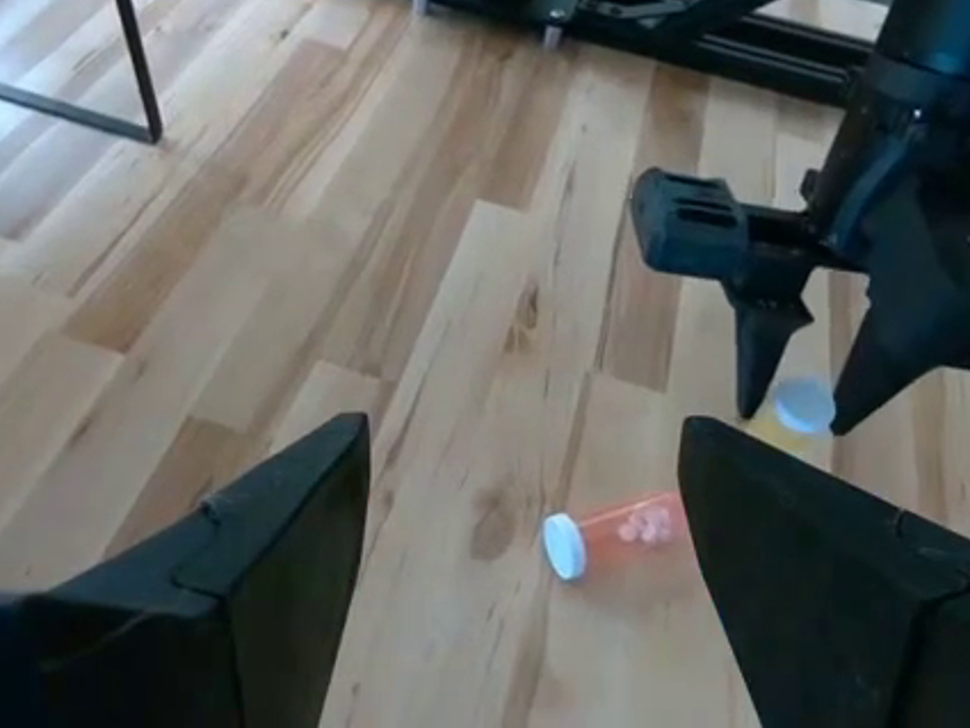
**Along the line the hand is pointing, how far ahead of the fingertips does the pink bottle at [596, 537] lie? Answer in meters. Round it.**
0.19 meters along the approach axis.

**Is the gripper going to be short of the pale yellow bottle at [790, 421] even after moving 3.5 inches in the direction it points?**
yes

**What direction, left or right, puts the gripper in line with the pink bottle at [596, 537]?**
The answer is right.

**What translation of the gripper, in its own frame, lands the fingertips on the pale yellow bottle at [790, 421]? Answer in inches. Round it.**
Shift 5 inches to the right, 4 inches down and 7 inches forward.

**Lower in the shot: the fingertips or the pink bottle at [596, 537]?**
The pink bottle at [596, 537] is lower in the shot.

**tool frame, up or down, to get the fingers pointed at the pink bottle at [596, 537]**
To aim directly at the pink bottle at [596, 537], the end effector must shift, in its own frame, down.

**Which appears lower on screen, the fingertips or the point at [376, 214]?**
The fingertips are lower in the picture.

